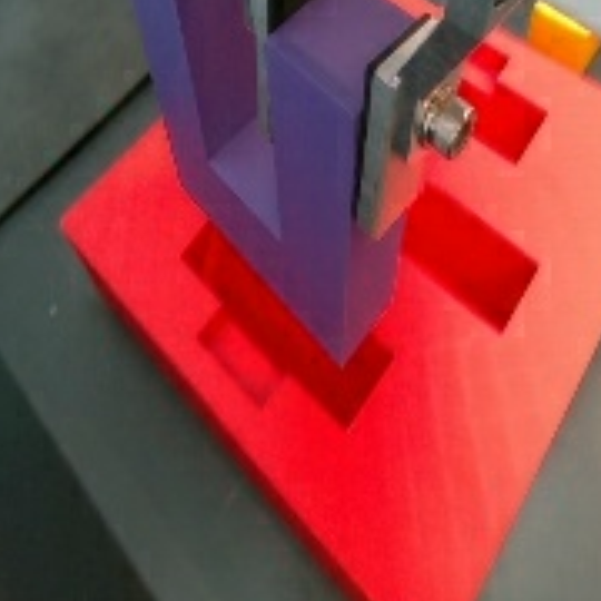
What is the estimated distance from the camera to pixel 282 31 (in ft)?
0.411

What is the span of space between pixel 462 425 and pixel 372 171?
0.381ft

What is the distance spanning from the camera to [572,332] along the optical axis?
0.220 m

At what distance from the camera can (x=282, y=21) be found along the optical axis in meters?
0.129

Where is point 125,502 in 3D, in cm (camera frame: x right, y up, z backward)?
(-8.7, -7.5, -26.3)

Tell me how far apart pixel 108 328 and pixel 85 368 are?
0.069ft

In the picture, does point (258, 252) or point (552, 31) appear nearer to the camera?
point (258, 252)

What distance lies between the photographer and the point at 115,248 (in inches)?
10.14

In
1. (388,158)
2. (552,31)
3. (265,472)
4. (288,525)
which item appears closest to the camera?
(388,158)

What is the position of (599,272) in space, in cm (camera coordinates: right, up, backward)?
(13.2, 0.9, -22.9)

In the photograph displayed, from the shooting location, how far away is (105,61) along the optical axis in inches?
14.31

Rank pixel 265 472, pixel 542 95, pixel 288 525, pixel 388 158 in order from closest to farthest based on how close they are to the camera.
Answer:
pixel 388 158 → pixel 265 472 → pixel 288 525 → pixel 542 95

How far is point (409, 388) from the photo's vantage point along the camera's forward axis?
216 mm

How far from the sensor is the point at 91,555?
232 millimetres

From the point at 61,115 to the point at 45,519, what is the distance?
0.705 feet

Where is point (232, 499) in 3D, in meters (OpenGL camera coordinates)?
(-0.033, -0.072, -0.259)

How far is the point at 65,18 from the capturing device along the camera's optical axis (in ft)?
1.143

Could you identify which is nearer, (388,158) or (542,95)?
(388,158)

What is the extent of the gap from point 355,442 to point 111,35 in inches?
11.29

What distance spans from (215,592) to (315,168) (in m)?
0.169

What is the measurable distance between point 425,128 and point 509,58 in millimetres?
212

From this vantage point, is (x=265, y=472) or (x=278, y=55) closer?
(x=278, y=55)

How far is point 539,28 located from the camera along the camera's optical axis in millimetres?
334
